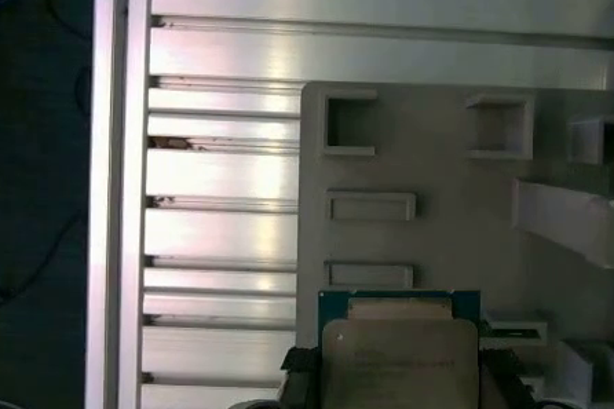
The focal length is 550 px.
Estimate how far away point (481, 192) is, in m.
0.355
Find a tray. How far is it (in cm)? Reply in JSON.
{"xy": [450, 223], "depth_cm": 35.5}
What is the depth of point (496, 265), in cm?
35.8
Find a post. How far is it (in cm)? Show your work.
Location: (588, 223)
Opposite edges: (583, 256), (593, 193)
Size in pixels = sqrt((593 - 583)^2 + (256 - 193)^2) = 64 px
Physical size: about 2.7 cm
Distance from the camera = focal length * physical size / size in pixels = 550 * 2.7 / 64 = 23.2 cm
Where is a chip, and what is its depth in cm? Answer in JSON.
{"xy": [398, 382], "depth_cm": 14.2}
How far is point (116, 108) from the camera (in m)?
0.353
